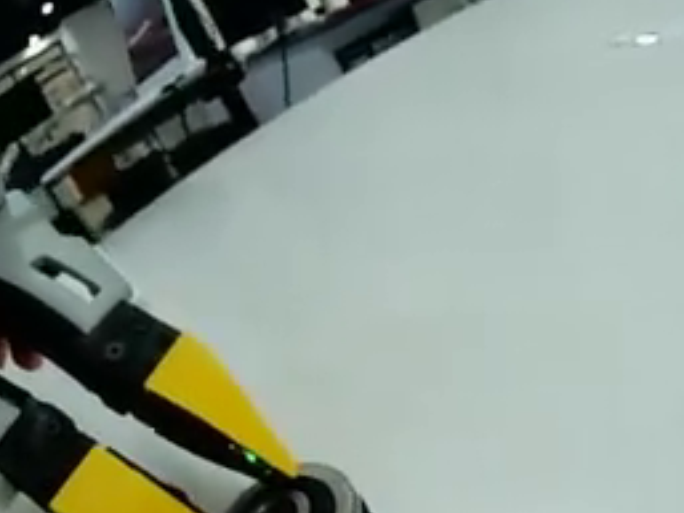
Camera distance of the point at x=392, y=447 in millimeters? Digits only.
165

Tell me the distance from the viewpoint to the point at x=605, y=365. I need it in millimeters. Digits only.
154

Find the distance between the point at x=179, y=429 and the camera. I need it in millimeters. Digits only.
142

Q: distance between the point at x=605, y=365 and the point at x=3, y=104 in millimeters? Digits only.
3408

Kindly provide the distance between the point at x=251, y=466 and the point at x=544, y=503. I need it in millimeters. Digits only.
77

The point at x=179, y=429 and the point at x=666, y=325: distance in millimeters? Digits only.
148

From the camera, how far is the point at x=666, y=325 in millimeters? Digits only.
154

Is it the case that the point at x=251, y=466 lies farther from the camera than the point at x=3, y=104? (yes/no)
No

